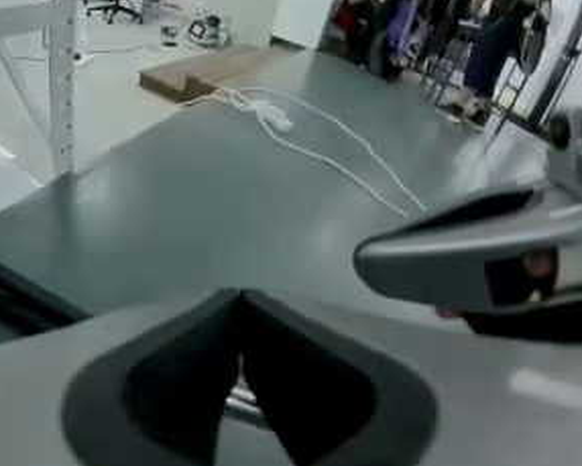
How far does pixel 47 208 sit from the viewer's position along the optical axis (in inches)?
19.49

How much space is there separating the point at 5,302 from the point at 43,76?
177.0 cm

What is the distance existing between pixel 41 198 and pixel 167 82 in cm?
136.4

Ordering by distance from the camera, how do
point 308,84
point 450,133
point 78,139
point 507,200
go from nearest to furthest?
point 507,200
point 78,139
point 308,84
point 450,133

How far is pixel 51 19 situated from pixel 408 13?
3.12 m

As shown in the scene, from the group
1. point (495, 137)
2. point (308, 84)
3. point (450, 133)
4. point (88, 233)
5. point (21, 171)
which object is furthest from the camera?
point (495, 137)

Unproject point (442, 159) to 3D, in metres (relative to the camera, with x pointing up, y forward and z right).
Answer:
(0.330, 1.484, 0.770)

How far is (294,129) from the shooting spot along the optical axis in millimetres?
1142

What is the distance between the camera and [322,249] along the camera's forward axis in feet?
2.43

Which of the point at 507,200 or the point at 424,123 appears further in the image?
the point at 424,123

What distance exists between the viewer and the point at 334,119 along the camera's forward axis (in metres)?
1.38

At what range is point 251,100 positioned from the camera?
1.15 m

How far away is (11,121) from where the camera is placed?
1.00 meters

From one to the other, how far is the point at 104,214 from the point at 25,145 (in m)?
0.89

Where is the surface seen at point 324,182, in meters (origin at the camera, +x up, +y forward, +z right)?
(0.152, 0.942, 0.105)

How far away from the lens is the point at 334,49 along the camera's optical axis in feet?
10.06

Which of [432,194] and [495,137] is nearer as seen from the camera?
[432,194]

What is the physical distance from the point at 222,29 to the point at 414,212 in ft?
10.07

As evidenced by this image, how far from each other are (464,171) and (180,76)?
1.75m

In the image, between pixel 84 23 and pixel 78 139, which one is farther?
pixel 84 23

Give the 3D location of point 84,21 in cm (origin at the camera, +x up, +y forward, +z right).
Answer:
(218.2, 226.2, -220.6)

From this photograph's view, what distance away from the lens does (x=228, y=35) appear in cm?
294.5

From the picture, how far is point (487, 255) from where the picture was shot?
121 millimetres
